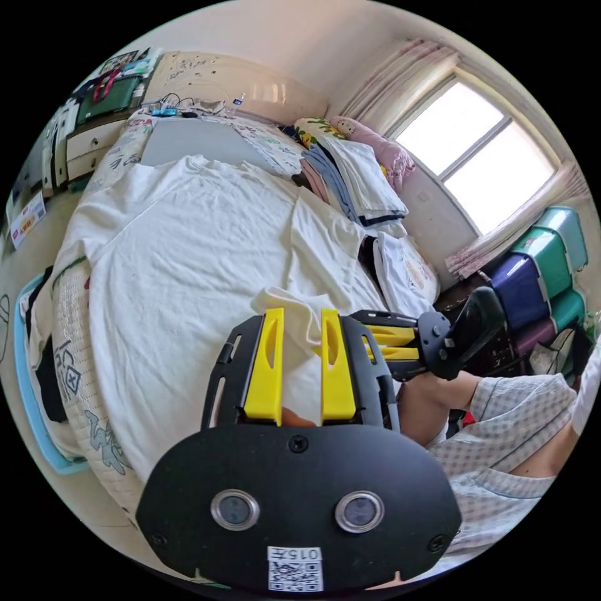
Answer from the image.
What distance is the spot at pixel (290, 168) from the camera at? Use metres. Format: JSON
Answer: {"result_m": 0.797}
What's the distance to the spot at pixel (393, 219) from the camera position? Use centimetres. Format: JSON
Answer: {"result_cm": 70.0}
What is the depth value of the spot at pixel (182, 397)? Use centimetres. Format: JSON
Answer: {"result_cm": 18.0}
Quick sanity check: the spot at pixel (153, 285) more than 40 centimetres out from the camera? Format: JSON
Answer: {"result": false}
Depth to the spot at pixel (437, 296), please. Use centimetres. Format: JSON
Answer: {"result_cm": 146.1}
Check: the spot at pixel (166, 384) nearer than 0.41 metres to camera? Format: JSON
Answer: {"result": true}
